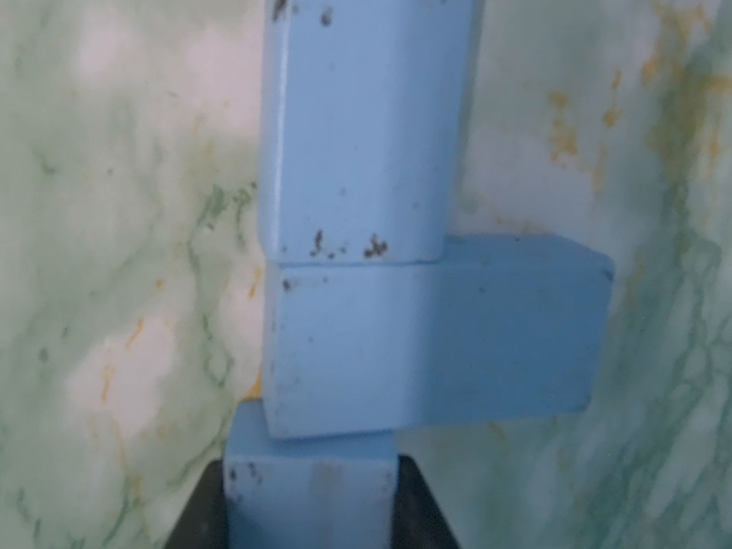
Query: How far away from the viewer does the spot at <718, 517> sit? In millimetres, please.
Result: 161 mm
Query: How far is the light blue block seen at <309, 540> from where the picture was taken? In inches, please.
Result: 3.6 in
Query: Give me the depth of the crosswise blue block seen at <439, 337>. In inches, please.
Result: 3.6 in
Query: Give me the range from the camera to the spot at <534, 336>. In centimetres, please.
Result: 9.8 cm
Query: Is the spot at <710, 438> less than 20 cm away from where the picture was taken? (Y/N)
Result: Y
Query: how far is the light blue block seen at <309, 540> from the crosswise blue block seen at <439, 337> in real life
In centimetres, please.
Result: 3.9 cm
